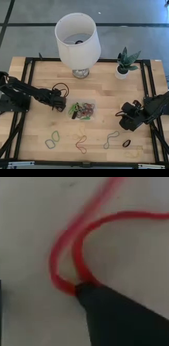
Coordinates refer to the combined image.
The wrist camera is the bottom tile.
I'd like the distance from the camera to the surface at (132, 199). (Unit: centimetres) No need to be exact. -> 10 cm
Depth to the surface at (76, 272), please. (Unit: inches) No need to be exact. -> 4 in
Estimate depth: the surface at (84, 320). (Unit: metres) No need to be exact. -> 0.10 m
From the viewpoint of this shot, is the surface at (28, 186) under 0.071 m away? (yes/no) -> no
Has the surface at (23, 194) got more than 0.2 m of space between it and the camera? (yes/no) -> no
